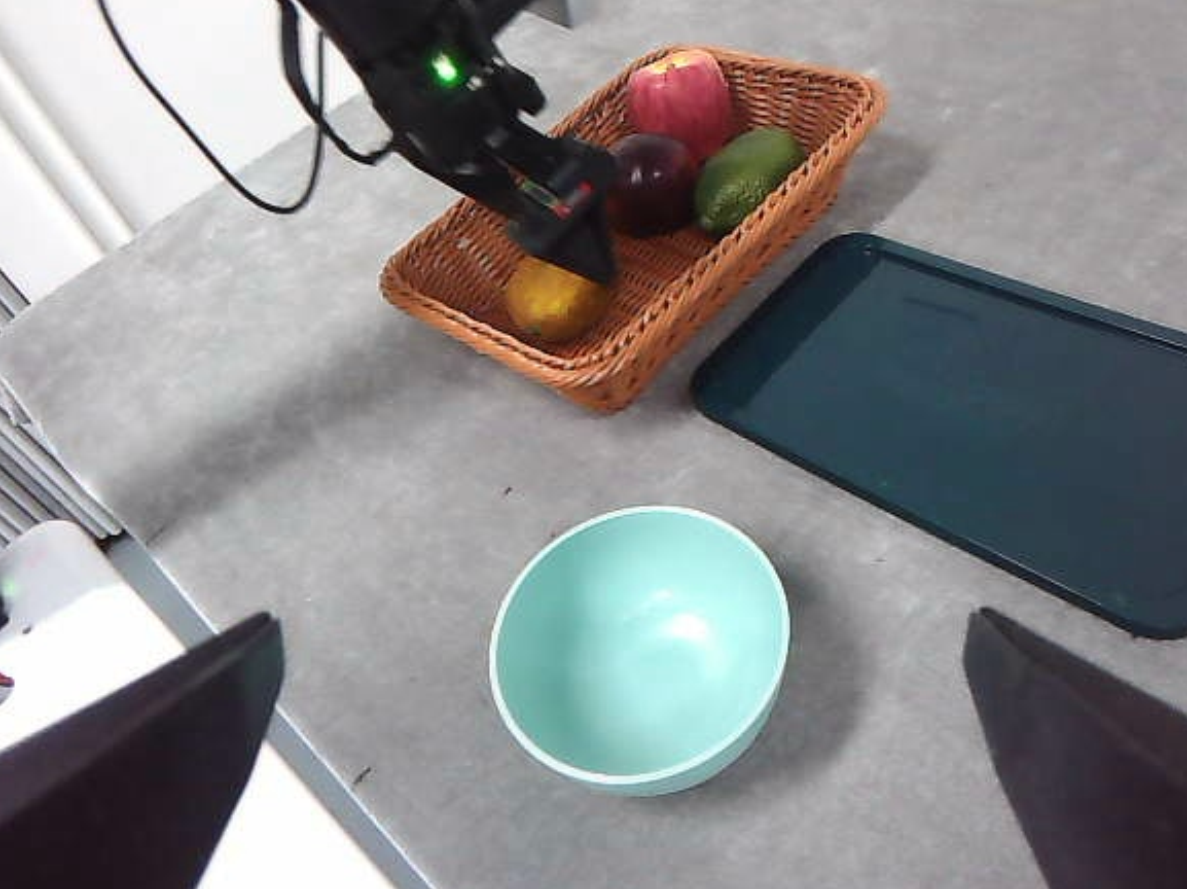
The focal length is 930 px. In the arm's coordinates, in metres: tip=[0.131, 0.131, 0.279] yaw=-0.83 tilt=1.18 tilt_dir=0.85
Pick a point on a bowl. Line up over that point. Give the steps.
Bowl: at (640, 636)
Where the gripper would land: below the picture
Error right in the picture ≈ -0.059 m
Error up in the picture ≈ 0.161 m
Picture right, in the arm's axes = (cos(yaw), sin(yaw)) = (cos(-0.83), sin(-0.83)) = (0.675, -0.738)
Picture up, in the arm's axes = (-sin(yaw), cos(yaw)) = (0.738, 0.675)
Move = error right · picture right + error up · picture up = -0.059 · (0.675, -0.738) + 0.161 · (0.738, 0.675) = (0.079, 0.152) m
Goal = tip + move = (0.131, 0.131) + (0.079, 0.152) = (0.210, 0.283) m
Length of the move = √(0.079² + 0.152²) = 0.171 m
Lined up to begin with (within 0.02 m)? 0.171 ≥ 0.02, so no
